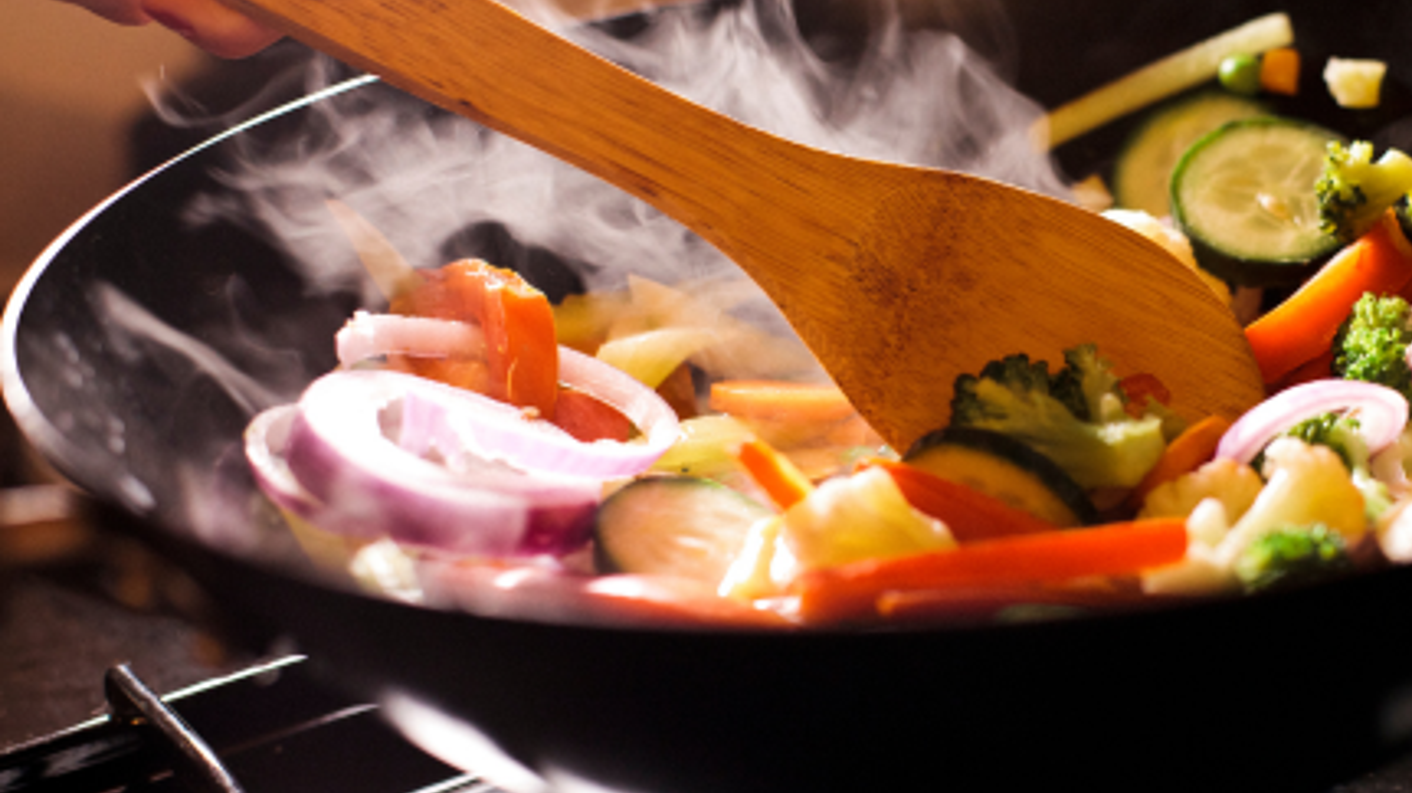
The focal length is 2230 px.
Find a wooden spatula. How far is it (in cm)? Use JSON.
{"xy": [768, 191], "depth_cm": 37.5}
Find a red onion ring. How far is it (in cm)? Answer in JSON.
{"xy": [571, 375], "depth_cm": 39.0}
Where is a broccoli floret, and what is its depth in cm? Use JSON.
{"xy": [1063, 417], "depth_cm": 34.8}
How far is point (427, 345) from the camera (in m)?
0.380
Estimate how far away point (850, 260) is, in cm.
38.1
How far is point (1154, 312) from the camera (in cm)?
38.9
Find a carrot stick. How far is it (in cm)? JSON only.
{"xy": [994, 565], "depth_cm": 29.9}
